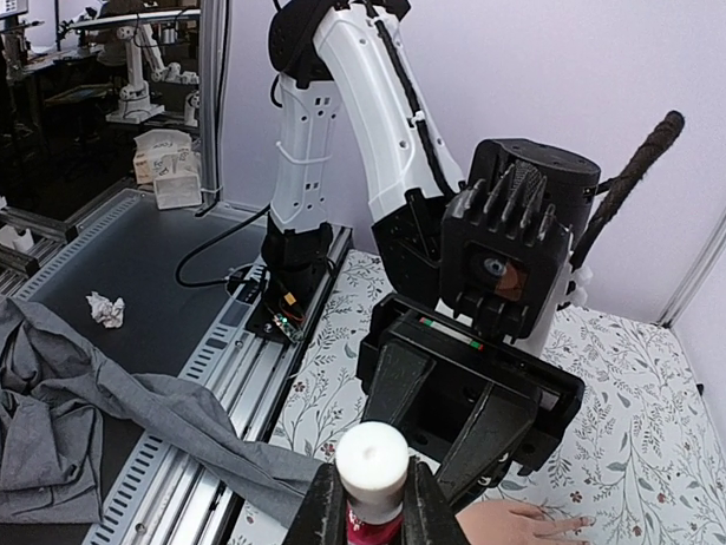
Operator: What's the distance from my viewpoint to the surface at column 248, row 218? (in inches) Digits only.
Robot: 29.9
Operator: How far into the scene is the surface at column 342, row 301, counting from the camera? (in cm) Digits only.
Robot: 62.3
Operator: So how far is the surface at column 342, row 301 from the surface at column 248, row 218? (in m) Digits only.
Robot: 0.280
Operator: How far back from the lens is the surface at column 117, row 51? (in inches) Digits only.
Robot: 93.5
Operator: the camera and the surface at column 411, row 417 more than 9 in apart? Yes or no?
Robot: no
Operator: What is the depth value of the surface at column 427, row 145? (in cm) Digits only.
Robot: 28.5
